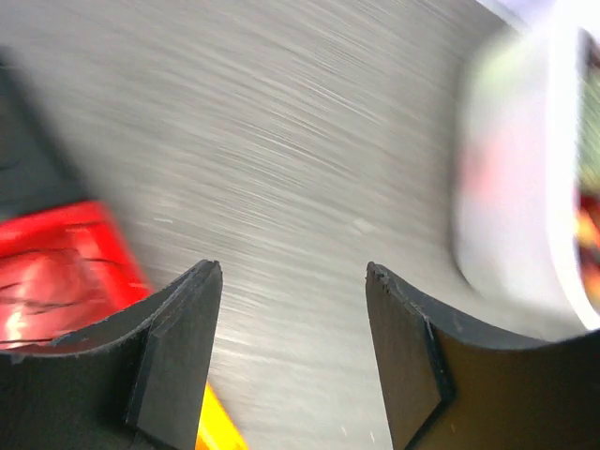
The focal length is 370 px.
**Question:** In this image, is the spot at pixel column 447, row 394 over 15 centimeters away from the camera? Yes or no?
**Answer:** No

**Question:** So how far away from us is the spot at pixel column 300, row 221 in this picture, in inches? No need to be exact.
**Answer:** 14

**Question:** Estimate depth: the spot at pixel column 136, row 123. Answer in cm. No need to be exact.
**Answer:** 31

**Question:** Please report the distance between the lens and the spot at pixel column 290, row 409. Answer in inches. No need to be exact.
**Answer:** 13

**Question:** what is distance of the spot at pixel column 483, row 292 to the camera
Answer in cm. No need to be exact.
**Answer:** 39

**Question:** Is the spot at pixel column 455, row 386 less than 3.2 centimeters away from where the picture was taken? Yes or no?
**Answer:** No

